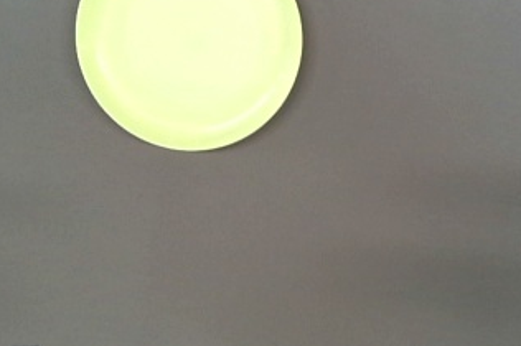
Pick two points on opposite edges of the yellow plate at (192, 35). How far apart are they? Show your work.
Physical size ≈ 18.6 cm
Edge pixels: (76, 37), (302, 37)
Size in pixels = 302 - 76 = 226 px
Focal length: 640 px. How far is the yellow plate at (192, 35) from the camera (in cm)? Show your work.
Depth = focal length × physical size / size in pixels = 640 × 18.6 / 226 = 52.7 cm
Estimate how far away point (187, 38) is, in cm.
53.5
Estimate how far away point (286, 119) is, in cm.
55.1
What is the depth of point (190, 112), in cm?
54.6
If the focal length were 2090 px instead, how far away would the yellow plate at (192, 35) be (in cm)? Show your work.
Depth = focal length × physical size / size in pixels = 2090 × 18.6 / 226 = 172.0 cm
